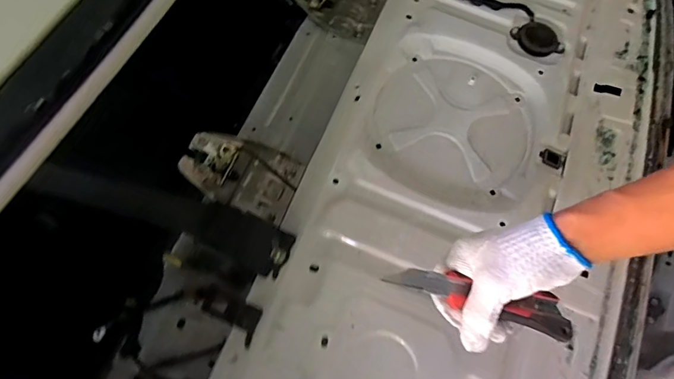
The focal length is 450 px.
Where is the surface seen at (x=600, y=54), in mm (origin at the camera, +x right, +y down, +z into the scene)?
(414, -212, 699)

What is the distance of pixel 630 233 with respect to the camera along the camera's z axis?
35.3 centimetres

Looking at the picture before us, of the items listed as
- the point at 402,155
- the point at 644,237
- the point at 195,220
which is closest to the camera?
the point at 644,237

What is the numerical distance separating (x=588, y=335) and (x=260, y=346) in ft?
1.25

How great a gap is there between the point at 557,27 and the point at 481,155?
0.913 feet

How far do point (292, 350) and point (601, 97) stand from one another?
57.6 cm

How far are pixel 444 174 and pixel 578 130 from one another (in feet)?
0.72

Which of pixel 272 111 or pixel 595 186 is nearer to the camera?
pixel 595 186

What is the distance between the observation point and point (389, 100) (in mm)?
633

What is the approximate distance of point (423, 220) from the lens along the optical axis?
55.9 cm

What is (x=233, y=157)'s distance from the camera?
0.66 meters

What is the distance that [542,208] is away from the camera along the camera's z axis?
599 millimetres

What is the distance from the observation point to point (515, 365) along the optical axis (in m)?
0.51

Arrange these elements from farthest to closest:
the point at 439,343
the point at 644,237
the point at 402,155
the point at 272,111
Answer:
the point at 272,111 > the point at 402,155 > the point at 439,343 > the point at 644,237

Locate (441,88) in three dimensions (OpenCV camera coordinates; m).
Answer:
(0.155, -0.150, 0.660)

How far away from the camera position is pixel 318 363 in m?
0.46

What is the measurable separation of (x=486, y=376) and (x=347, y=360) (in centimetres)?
15.9

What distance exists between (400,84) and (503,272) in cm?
35.6

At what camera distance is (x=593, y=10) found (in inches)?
29.13

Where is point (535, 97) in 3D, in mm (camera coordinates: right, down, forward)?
(297, -137, 664)

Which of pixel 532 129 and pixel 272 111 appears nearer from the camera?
pixel 532 129

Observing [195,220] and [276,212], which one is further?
[276,212]

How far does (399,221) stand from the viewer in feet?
1.82
